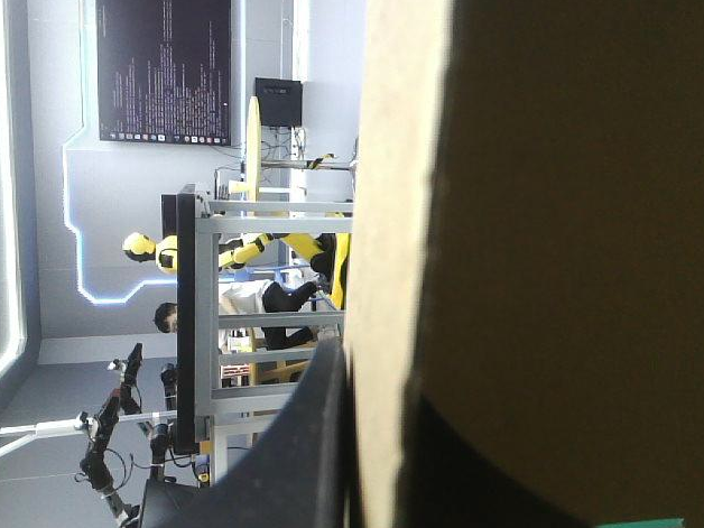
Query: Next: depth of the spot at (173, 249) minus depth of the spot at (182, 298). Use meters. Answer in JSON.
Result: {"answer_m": 1.60}
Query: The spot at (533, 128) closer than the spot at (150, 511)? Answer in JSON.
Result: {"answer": true}
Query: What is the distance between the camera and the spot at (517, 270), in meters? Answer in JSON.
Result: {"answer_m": 0.08}
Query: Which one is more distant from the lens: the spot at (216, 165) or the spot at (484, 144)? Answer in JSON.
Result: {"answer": "spot at (216, 165)"}
